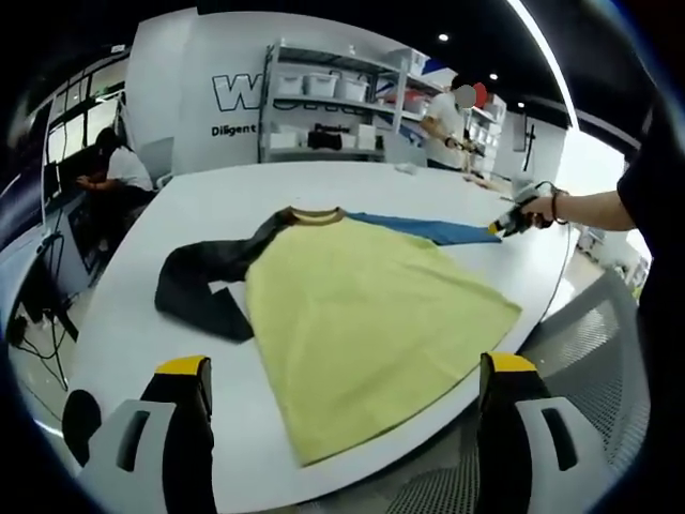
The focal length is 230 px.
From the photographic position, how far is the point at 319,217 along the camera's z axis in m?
0.485

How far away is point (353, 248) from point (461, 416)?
307mm

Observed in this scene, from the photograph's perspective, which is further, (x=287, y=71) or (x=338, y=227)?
(x=287, y=71)

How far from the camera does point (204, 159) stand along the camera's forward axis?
2.043 m

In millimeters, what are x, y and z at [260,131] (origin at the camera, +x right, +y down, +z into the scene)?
(-1016, -1471, 2226)

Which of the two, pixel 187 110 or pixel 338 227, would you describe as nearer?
pixel 338 227

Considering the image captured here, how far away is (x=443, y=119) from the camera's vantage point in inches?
56.81

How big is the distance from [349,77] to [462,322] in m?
3.223

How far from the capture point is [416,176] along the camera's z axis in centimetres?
114.7

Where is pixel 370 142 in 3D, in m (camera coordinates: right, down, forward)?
(0.278, -1.362, 2.467)

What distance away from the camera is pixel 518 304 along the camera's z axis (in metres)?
0.310

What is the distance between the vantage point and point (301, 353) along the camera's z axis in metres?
0.212

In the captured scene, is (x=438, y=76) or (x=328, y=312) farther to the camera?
(x=438, y=76)

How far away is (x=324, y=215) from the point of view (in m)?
0.500

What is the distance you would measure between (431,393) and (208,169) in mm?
2808

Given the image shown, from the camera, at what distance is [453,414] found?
0.163 metres

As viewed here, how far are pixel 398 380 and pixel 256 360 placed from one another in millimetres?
144

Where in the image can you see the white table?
(128, 321)
